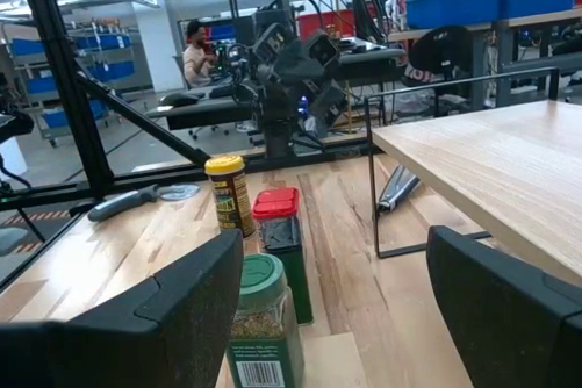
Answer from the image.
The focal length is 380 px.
* **the green-lidded jar at pixel (x=265, y=351) left-right offset:** 0.03 m to the left
* **gripper line to the green-lidded jar at pixel (x=265, y=351), vertical (wrist cam):** 0.13 m down
* **fingertip plane to the green-lidded jar at pixel (x=265, y=351):** 0.09 m
